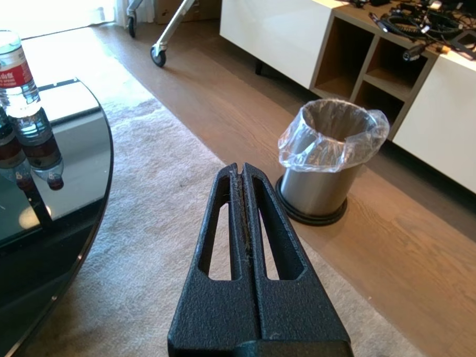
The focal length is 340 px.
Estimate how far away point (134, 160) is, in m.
1.198
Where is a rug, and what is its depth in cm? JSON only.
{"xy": [104, 330], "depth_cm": 80.6}
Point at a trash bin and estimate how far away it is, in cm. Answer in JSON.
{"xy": [318, 187], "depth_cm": 94.5}
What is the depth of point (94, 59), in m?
1.678
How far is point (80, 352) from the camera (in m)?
0.771
